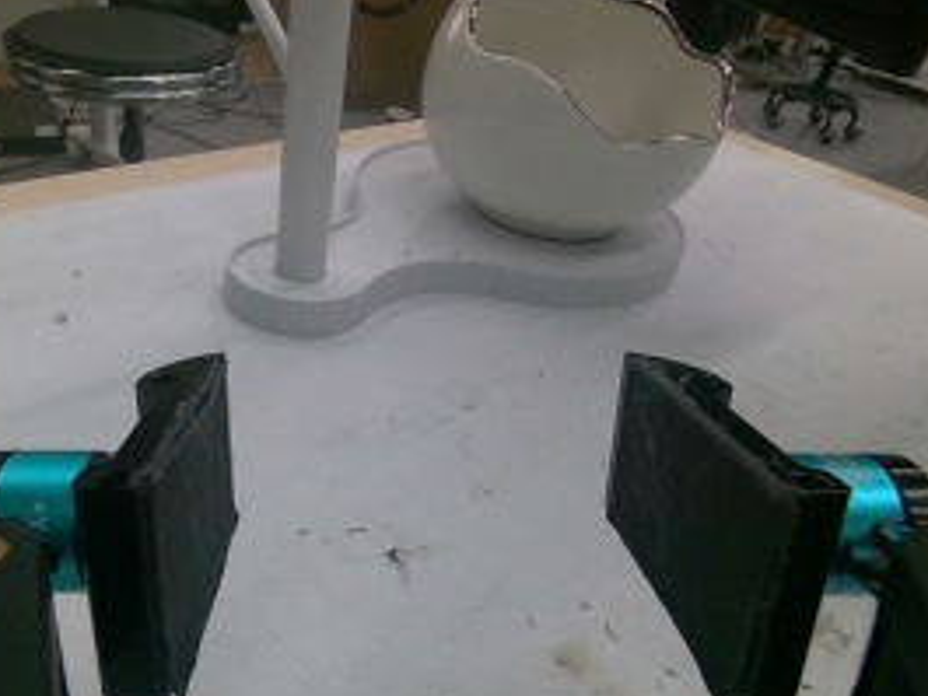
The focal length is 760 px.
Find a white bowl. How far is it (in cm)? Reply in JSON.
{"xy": [586, 159], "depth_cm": 30.2}
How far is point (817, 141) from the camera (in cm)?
320.9
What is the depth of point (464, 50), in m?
0.31
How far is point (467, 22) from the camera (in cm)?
31.0
